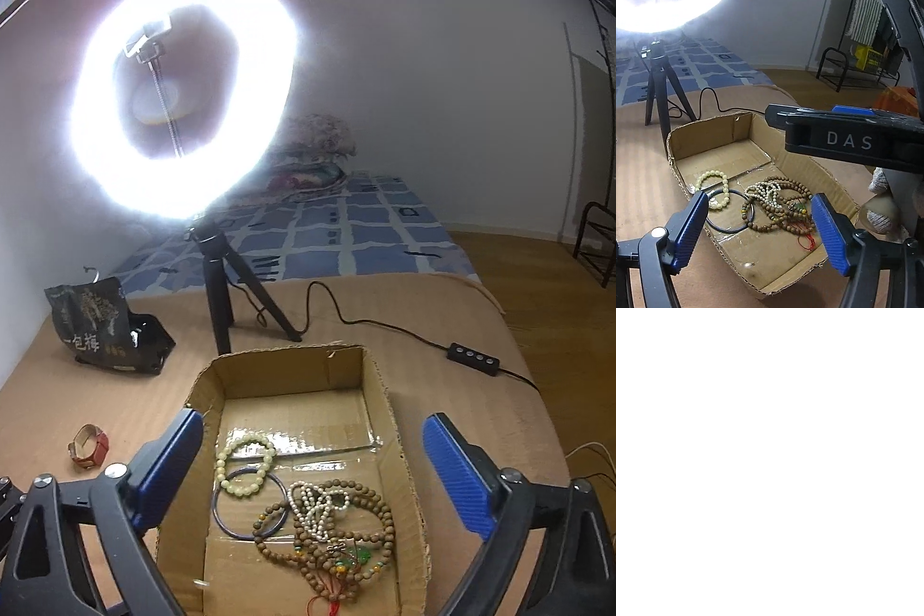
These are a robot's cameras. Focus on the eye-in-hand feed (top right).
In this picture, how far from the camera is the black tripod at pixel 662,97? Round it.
Approximately 27 cm.

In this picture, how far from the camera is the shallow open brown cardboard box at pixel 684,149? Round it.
Approximately 29 cm.

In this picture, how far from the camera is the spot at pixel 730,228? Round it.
Approximately 23 cm.

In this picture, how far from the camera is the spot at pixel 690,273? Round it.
Approximately 18 cm.

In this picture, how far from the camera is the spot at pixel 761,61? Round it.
Approximately 172 cm.

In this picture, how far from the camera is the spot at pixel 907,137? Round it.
Approximately 7 cm.

